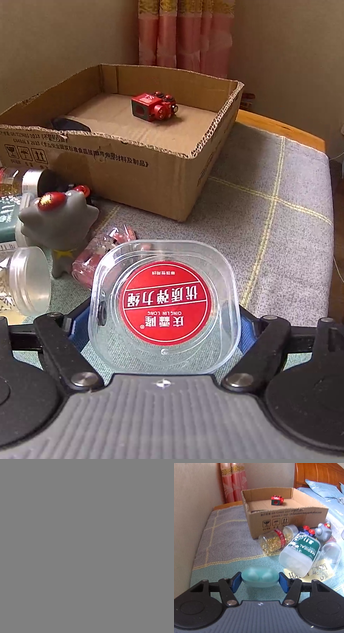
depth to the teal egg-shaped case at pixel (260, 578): 0.125 metres
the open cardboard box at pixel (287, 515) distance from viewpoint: 0.221 metres
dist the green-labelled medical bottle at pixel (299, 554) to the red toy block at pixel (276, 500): 0.270 metres
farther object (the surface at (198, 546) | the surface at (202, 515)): The surface at (202, 515)
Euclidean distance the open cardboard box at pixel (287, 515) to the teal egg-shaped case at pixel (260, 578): 0.168 metres
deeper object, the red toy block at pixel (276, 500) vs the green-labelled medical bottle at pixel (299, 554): The red toy block
